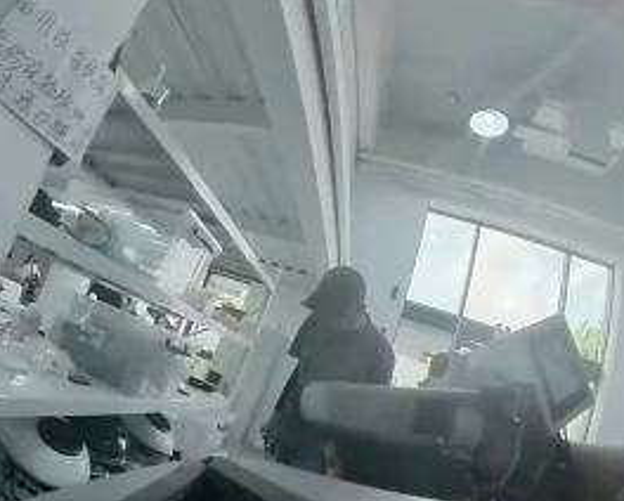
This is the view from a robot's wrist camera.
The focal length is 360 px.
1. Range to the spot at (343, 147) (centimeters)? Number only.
276.3
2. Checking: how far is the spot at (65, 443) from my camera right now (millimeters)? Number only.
834
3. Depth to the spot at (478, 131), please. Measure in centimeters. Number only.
518.2
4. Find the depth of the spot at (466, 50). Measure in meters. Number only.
4.131
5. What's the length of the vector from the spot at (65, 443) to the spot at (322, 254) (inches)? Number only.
134.9
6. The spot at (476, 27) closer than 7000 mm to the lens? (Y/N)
Y
